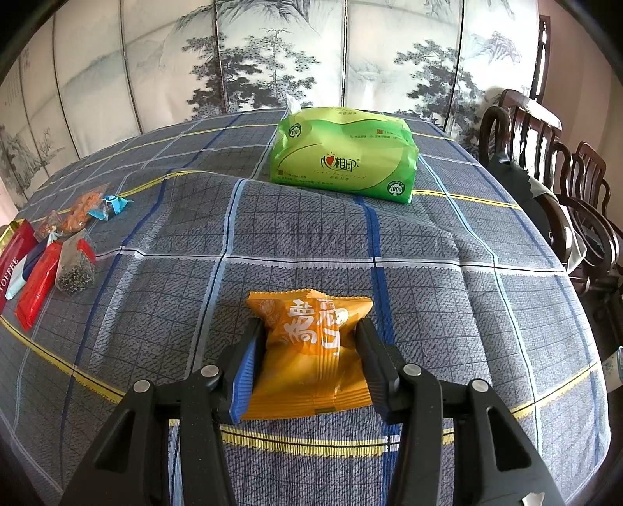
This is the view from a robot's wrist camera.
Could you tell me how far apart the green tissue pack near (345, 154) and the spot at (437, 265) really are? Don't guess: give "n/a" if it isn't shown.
11.5 centimeters
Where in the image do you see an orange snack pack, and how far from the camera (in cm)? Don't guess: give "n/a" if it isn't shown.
(312, 350), 9.0 centimeters
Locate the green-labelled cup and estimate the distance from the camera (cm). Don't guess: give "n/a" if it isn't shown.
n/a
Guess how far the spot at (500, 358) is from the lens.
10.5 centimeters
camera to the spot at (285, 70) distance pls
71.5 centimeters
